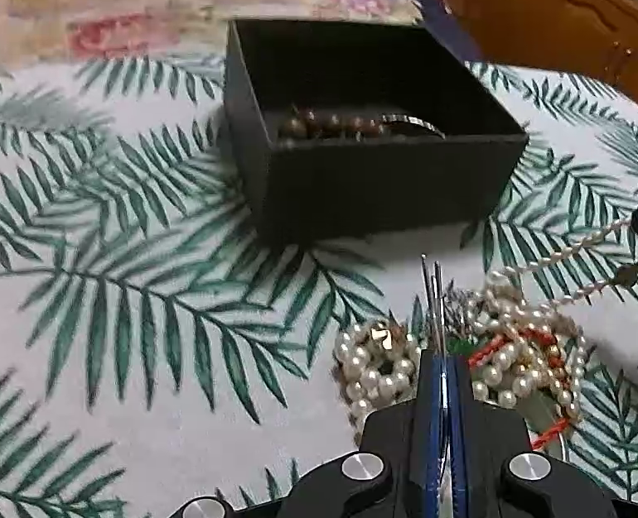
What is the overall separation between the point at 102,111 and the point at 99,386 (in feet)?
0.60

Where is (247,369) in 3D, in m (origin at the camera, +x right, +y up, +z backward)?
(-0.028, -0.042, -0.191)

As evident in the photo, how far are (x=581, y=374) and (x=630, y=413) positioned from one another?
31mm

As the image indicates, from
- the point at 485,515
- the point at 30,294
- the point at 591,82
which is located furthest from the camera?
the point at 591,82

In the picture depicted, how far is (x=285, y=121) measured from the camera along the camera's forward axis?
275 mm

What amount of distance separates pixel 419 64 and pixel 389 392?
0.22 meters

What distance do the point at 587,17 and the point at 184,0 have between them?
120.7 cm

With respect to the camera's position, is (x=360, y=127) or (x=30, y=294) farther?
(x=360, y=127)

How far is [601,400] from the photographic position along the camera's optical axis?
195 mm

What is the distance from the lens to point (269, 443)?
0.17 metres

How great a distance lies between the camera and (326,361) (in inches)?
7.81

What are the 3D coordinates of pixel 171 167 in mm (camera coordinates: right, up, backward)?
(-80, 47, -262)

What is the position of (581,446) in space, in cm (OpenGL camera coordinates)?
(10.4, -8.0, -18.0)

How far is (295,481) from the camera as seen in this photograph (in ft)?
0.54

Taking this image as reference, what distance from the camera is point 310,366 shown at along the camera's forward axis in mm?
196

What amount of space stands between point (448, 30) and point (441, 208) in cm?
119.5

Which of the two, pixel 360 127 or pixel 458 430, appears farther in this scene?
pixel 360 127

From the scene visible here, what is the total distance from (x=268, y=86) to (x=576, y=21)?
151.0cm

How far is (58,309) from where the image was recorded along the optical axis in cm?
19.5

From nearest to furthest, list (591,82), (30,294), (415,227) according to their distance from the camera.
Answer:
(30,294) < (415,227) < (591,82)

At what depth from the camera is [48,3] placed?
105.5 cm

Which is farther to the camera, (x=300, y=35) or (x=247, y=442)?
(x=300, y=35)

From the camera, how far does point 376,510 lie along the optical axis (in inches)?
3.01
